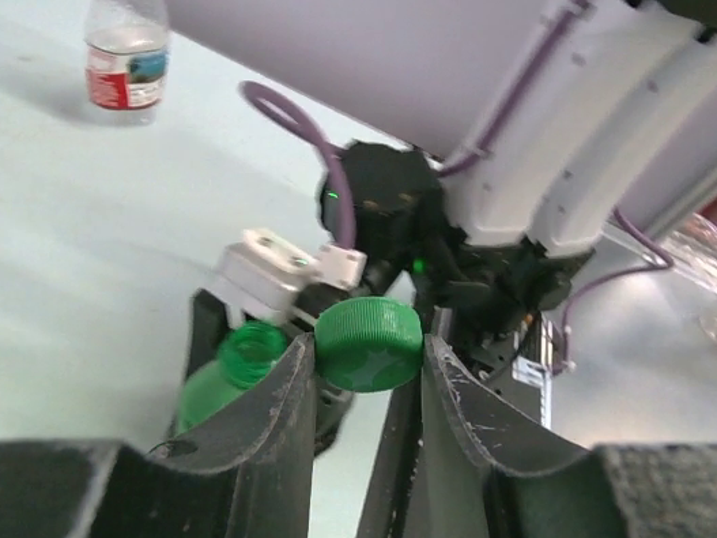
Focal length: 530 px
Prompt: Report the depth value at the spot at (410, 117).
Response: 0.761 meters

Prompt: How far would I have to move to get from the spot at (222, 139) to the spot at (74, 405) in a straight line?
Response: 0.328 meters

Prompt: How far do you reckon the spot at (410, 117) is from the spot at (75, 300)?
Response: 0.512 meters

